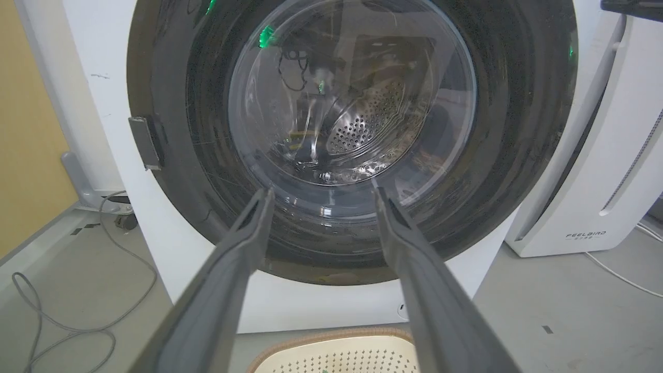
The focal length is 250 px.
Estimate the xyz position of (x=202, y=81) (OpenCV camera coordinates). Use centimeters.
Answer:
(-13.6, -10.6, 27.3)

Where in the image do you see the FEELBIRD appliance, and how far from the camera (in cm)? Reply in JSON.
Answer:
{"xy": [595, 197], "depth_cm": 63.0}

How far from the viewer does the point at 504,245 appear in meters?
0.81

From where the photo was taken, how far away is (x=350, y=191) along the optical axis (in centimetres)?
41.3

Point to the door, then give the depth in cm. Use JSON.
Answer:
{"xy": [518, 130], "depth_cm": 29.9}

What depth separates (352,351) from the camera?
427 millimetres

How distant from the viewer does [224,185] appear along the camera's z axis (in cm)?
32.6

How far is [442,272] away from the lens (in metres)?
0.06

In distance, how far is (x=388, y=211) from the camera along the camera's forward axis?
8.7 cm

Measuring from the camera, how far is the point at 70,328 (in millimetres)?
543

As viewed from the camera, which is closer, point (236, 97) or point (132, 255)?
point (236, 97)

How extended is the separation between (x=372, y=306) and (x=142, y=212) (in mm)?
441

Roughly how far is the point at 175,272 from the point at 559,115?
58.9 cm

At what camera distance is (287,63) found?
0.31m

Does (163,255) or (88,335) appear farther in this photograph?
(88,335)

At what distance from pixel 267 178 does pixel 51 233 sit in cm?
89.4

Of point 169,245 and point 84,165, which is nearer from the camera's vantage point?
point 169,245

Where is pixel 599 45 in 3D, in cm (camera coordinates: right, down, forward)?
(57.9, -28.3, 49.4)

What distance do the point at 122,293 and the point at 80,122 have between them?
559 mm
